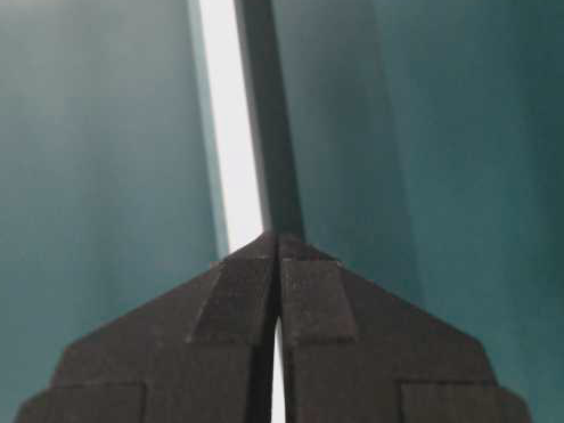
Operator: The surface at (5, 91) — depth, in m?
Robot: 0.389 m.
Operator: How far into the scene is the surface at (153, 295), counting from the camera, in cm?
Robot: 36.0 cm.
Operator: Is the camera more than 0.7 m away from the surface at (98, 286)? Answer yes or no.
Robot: No.
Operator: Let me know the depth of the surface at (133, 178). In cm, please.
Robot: 37.3 cm.
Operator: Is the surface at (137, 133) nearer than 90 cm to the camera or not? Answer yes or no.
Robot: Yes.
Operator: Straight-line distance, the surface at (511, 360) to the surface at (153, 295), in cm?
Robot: 17.0 cm.
